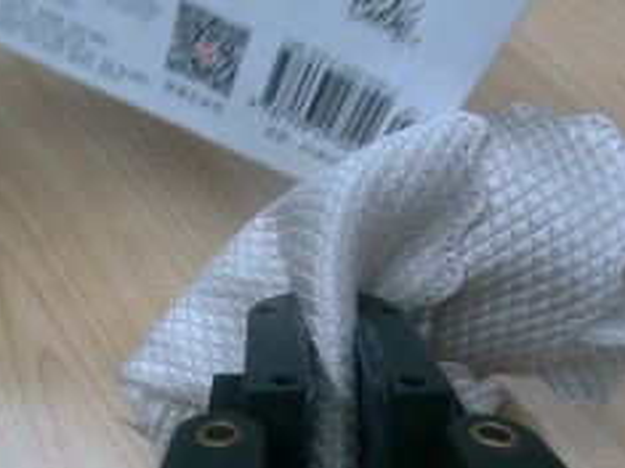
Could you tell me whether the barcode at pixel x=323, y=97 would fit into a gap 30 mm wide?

Yes

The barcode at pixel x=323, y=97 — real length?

About 30 mm

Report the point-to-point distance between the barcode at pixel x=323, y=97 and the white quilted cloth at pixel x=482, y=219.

About 62 mm

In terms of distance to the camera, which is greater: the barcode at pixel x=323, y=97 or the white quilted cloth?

The barcode

